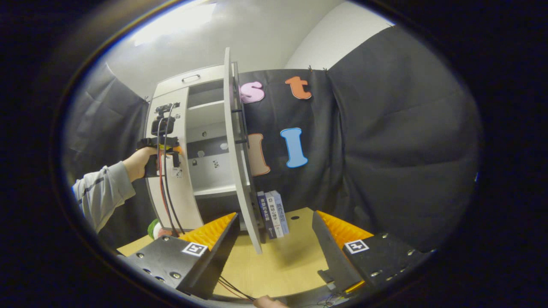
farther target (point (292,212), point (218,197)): point (292,212)
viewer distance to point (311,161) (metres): 0.942
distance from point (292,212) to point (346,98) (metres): 1.049
